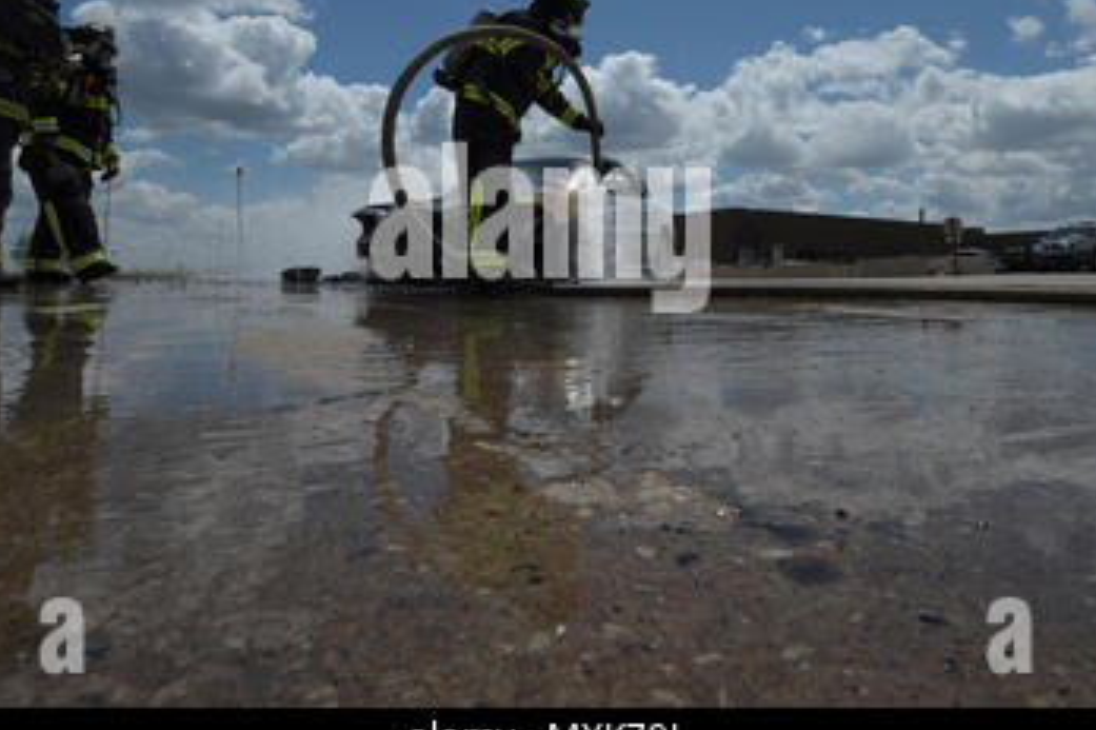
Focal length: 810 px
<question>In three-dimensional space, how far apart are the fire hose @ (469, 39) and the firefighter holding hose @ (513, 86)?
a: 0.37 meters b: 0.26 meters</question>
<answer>a</answer>
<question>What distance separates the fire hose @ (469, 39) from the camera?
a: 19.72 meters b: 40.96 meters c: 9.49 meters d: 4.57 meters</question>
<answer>d</answer>
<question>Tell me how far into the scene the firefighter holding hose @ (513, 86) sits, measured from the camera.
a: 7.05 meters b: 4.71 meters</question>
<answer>b</answer>
